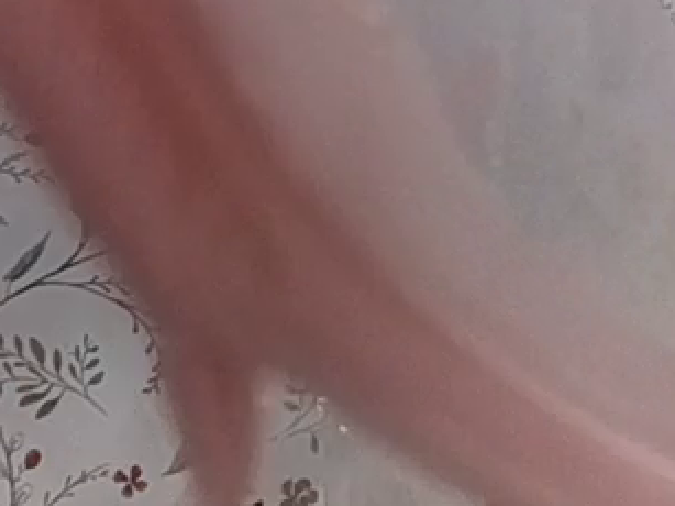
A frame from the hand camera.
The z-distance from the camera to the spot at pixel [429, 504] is 12.7 inches.
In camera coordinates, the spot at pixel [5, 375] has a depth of 10.7 inches.
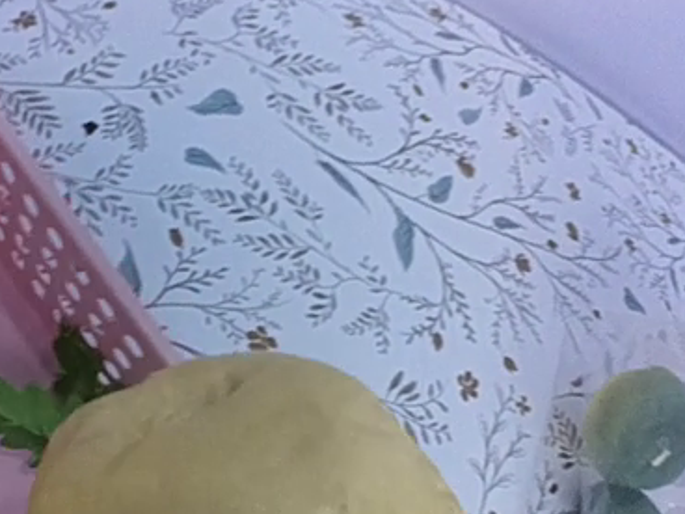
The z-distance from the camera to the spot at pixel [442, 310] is 14.3 inches.
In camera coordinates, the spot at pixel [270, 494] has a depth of 2.6 inches.
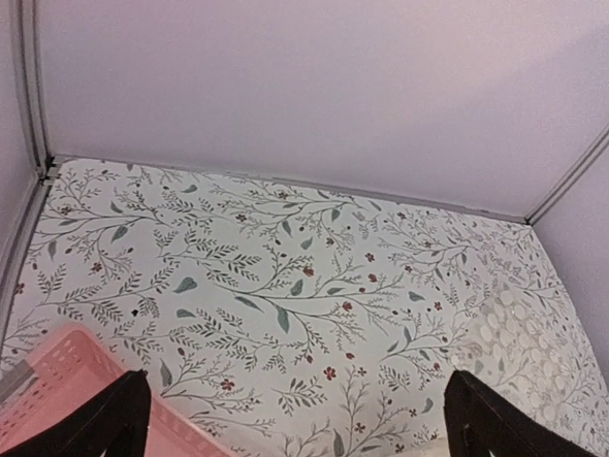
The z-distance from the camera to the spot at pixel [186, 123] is 19.6 inches.
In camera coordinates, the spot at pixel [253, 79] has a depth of 18.3 inches.
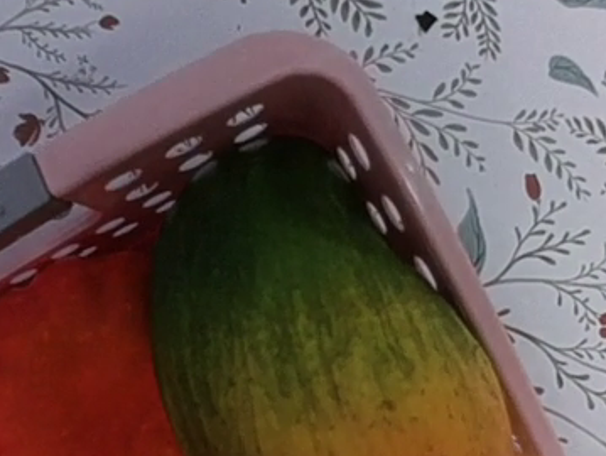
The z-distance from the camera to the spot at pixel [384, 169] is 4.4 inches.
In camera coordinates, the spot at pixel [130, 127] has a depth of 4.1 inches.
